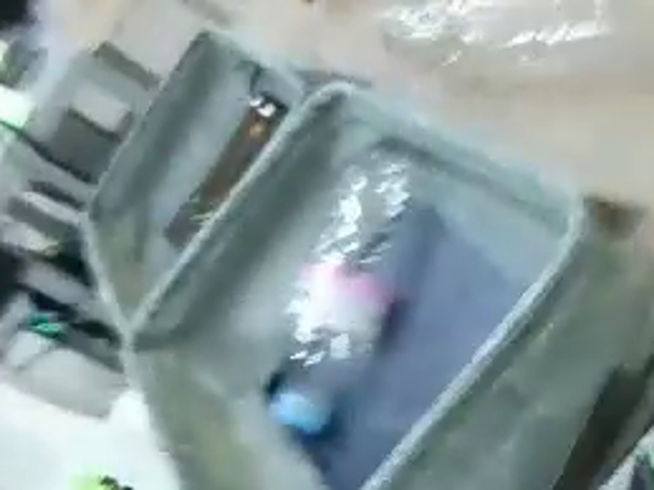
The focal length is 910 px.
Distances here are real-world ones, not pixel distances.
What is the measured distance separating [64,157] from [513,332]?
203.9 cm

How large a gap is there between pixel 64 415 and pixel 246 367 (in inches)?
15.61

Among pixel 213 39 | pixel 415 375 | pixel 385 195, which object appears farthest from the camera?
pixel 213 39

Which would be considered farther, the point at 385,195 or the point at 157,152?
the point at 157,152

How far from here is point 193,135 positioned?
33.09 inches

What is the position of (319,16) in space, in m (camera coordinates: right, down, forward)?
(-0.008, -0.213, 0.839)

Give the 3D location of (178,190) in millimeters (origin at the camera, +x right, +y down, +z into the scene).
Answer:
(-139, -51, 849)

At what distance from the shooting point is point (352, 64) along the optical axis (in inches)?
29.21

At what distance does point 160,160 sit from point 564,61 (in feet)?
1.418

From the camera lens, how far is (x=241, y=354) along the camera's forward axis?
2.003 feet

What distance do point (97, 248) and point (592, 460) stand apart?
1.647 ft

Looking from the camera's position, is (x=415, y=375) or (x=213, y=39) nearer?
(x=415, y=375)

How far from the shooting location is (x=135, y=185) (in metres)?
0.854

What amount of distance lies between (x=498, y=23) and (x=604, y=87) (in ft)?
0.429

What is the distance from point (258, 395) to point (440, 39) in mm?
286

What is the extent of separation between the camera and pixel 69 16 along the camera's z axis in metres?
2.362

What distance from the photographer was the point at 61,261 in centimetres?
246.8

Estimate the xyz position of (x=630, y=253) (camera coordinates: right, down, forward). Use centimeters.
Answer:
(12.5, 0.4, 36.5)

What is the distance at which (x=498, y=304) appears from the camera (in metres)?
0.484

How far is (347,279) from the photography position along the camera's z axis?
540 mm

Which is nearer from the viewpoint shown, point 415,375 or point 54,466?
point 415,375

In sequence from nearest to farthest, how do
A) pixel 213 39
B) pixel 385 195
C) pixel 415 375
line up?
pixel 415 375, pixel 385 195, pixel 213 39

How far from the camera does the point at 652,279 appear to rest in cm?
37.5
